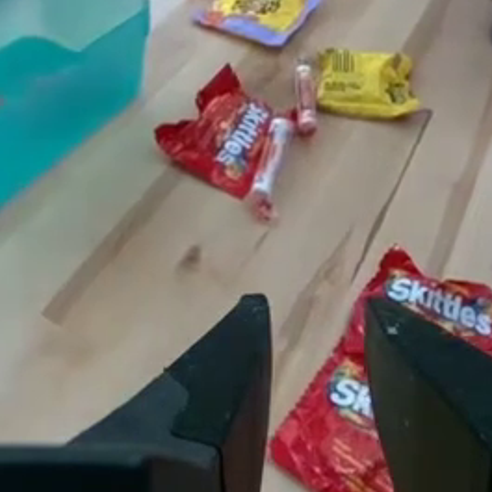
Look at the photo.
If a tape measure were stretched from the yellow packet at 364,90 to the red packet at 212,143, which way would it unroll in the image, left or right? Left
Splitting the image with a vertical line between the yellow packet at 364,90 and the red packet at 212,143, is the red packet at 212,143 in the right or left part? Left
